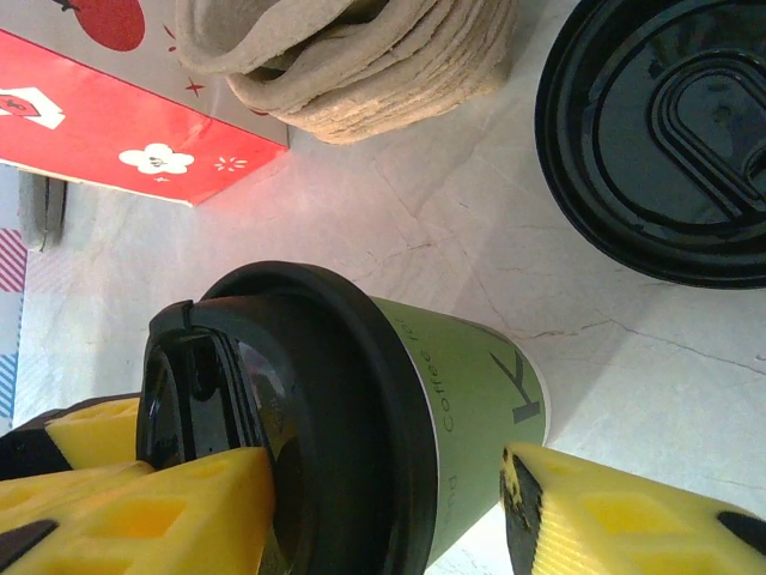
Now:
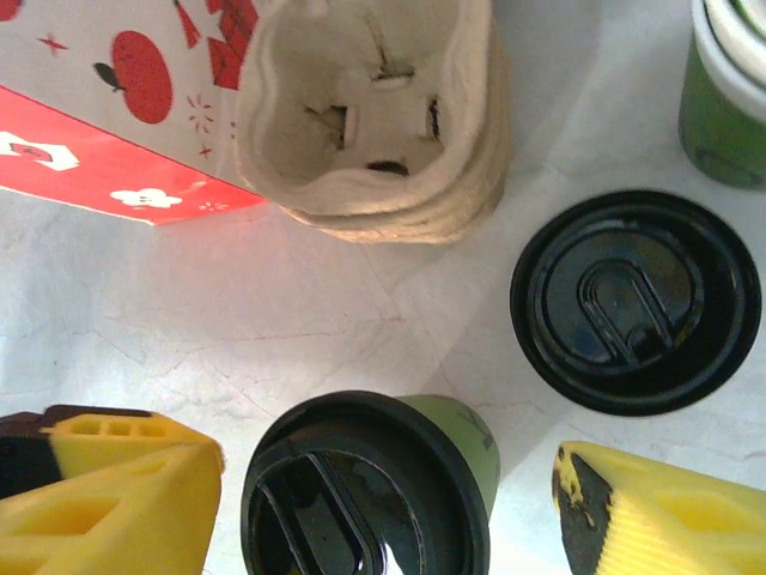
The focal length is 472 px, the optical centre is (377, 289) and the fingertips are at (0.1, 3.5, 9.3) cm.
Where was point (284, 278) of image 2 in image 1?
[306, 228]
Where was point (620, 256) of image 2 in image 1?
[713, 50]
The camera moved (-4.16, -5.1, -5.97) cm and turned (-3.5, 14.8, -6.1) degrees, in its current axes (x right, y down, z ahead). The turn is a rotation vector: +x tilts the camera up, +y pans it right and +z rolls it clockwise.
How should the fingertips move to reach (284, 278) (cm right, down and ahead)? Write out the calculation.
In image 1: (306, 228)
Lens distortion: small
Without the rotation = (306, 228) rotated by (3.5, -14.8, 6.1) degrees = (181, 178)
Shift in x = 181 − 284 = -103 px
Pixels from centre = 181 − 377 = -196 px
Depth = (focal length × move right − pixels from centre × move ahead) ÷ shift = (472 × (-4.16) − (-196) × (-5.97)) ÷ (-103) = (-1963.52 − 1170.12) ÷ (-103) = -3133.64 ÷ (-103) = 30.4 cm
Right of the camera = (x − centre x) × depth ÷ focal length = (284 − 377) × 30.4 ÷ 472 = -6.0 cm
Down from the camera = (y − centre y) × depth ÷ focal length = (278 − 289) × 30.4 ÷ 472 = -0.7 cm
Offset = (right, down, depth) − fingertips = (-6.0, -0.7, 30.4) − (0.1, 3.5, 9.3) = (-6.1, -4.2, 21.1) cm
Is that point where the fingertips would close? no
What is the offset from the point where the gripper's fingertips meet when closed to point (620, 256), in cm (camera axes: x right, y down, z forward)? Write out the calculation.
In image 1: (713, 50)
Lens distortion: small
Without the rotation = (713, 50) rotated by (3.5, -14.8, 6.1) degrees = (582, 76)
Shift in y = 76 − 256 = -180 px
Pixels from centre = 76 − 289 = -213 px
Depth = (focal length × move down − pixels from centre × move ahead) ÷ shift = (472 × (-5.1) − (-213) × (-5.97)) ÷ (-180) = (-2407.2 − 1271.61) ÷ (-180) = -3678.81 ÷ (-180) = 20.4 cm
Right of the camera = (x − centre x) × depth ÷ focal length = (620 − 377) × 20.4 ÷ 472 = 10.5 cm
Down from the camera = (y − centre y) × depth ÷ focal length = (256 − 289) × 20.4 ÷ 472 = -1.4 cm
Offset = (right, down, depth) − fingertips = (10.5, -1.4, 20.4) − (0.1, 3.5, 9.3) = (10.4, -4.9, 11.1) cm
Is that point where the fingertips would close? no
